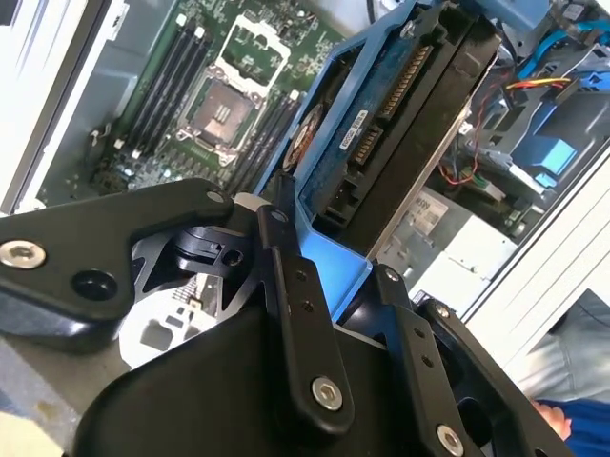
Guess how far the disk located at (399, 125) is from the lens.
128 millimeters
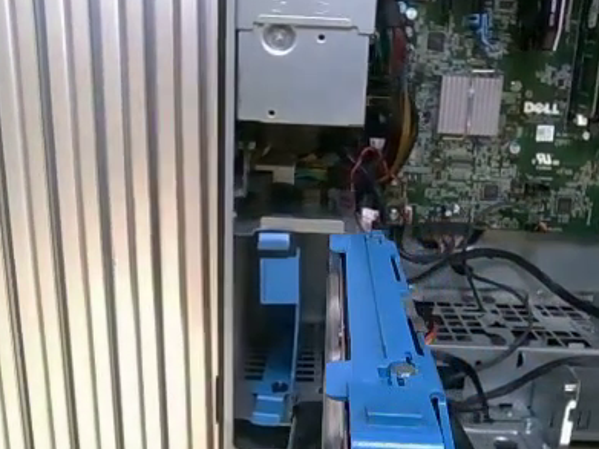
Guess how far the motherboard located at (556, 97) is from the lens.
450 millimeters
